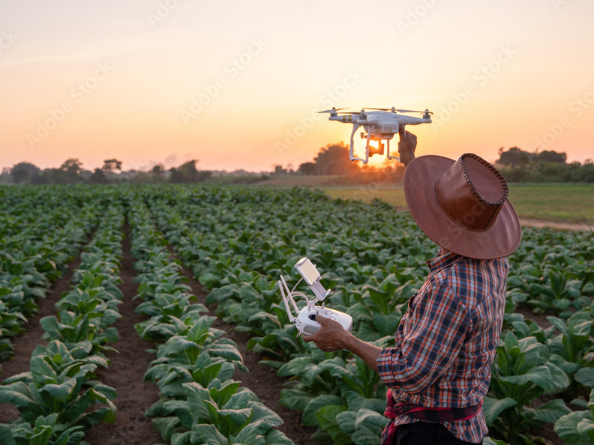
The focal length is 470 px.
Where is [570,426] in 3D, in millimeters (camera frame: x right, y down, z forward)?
(1870, 1405, 3306)

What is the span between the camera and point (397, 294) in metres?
5.41

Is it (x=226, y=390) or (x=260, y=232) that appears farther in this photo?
(x=260, y=232)

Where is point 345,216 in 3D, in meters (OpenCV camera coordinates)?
(1.96, -0.25, 19.27)

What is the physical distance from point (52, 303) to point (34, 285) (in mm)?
652

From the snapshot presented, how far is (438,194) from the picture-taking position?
1.97m

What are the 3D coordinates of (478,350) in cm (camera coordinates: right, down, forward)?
(70, 50, 184)

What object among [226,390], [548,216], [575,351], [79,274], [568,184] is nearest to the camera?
[226,390]

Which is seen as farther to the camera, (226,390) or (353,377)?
(353,377)

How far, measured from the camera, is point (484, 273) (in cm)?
181

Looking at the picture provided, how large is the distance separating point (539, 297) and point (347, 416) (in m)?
6.65

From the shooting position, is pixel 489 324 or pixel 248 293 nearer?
pixel 489 324

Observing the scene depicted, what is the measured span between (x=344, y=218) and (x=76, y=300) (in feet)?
44.6

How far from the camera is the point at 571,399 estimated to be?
479cm

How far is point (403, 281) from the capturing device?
21.3 ft

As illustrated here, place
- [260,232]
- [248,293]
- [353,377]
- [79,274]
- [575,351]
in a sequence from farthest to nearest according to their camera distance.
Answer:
[260,232] > [79,274] > [248,293] > [575,351] > [353,377]

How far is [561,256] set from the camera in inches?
398

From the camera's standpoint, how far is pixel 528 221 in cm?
2654

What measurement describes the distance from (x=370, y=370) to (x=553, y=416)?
147 cm

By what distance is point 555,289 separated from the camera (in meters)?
8.09

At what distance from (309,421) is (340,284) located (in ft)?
11.7

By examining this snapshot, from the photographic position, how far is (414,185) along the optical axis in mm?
2004

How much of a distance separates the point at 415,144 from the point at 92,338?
4.34 metres
